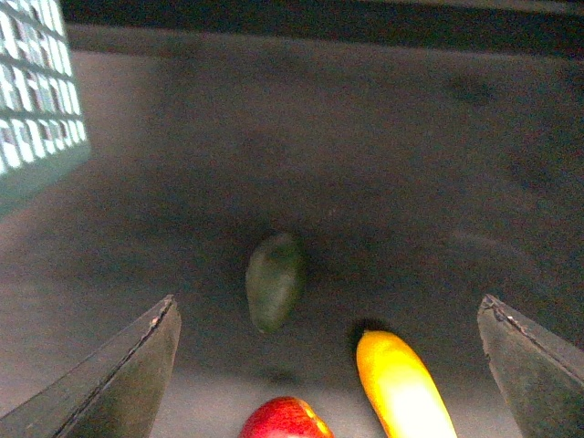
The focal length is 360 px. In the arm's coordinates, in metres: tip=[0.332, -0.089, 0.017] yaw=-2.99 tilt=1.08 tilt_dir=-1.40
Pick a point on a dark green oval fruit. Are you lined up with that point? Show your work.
Dark green oval fruit: pixel (274, 278)
Spot straight below the gripper: (308, 402)
Error right in the image ≈ -0.031 m
Error up in the image ≈ 0.096 m
Image right, in the arm's axes = (cos(yaw), sin(yaw)) = (cos(-2.99), sin(-2.99)) = (-0.989, -0.151)
Image up, in the arm's axes = (-sin(yaw), cos(yaw)) = (0.151, -0.989)
Move = error right * image right + error up * image up = -0.031 * (-0.989, -0.151) + 0.096 * (0.151, -0.989) = (0.045, -0.090) m
New position = tip + move = (0.332, -0.089) + (0.045, -0.090) = (0.377, -0.179) m
Distance to move = sqrt(0.045^2 + (-0.090)^2) = 0.101 m
Lined up (within 0.02 m)? 0.101 >= 0.02, so no
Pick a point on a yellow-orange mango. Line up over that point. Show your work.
Yellow-orange mango: pixel (401, 383)
Spot straight below the gripper: (308, 402)
Error right in the image ≈ 0.070 m
Error up in the image ≈ 0.008 m
Image right, in the arm's axes = (cos(yaw), sin(yaw)) = (cos(-2.99), sin(-2.99)) = (-0.989, -0.151)
Image up, in the arm's axes = (-sin(yaw), cos(yaw)) = (0.151, -0.989)
Move = error right * image right + error up * image up = 0.070 * (-0.989, -0.151) + 0.008 * (0.151, -0.989) = (-0.068, -0.018) m
New position = tip + move = (0.332, -0.089) + (-0.068, -0.018) = (0.264, -0.107) m
Distance to move = sqrt((-0.068)^2 + (-0.018)^2) = 0.070 m
Already lined up (within 0.02 m)? 0.070 >= 0.02, so no
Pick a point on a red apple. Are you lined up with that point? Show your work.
Red apple: pixel (285, 418)
Spot straight below the gripper: (308, 402)
Error right in the image ≈ -0.019 m
Error up in the image ≈ -0.015 m
Image right, in the arm's axes = (cos(yaw), sin(yaw)) = (cos(-2.99), sin(-2.99)) = (-0.989, -0.151)
Image up, in the arm's axes = (-sin(yaw), cos(yaw)) = (0.151, -0.989)
Move = error right * image right + error up * image up = -0.019 * (-0.989, -0.151) + (-0.015) * (0.151, -0.989) = (0.017, 0.018) m
New position = tip + move = (0.332, -0.089) + (0.017, 0.018) = (0.349, -0.071) m
Distance to move = sqrt(0.017^2 + 0.018^2) = 0.025 m
Lined up (within 0.02 m)? 0.025 >= 0.02, so no
